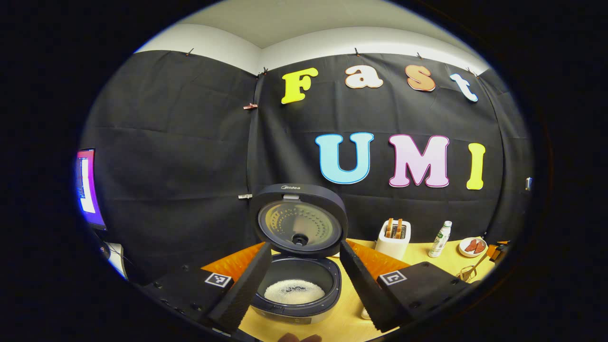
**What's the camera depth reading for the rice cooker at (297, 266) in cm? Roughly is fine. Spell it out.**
thirty-six centimetres

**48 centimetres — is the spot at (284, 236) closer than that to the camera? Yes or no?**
yes

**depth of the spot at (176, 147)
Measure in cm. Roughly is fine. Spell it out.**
fifty-seven centimetres

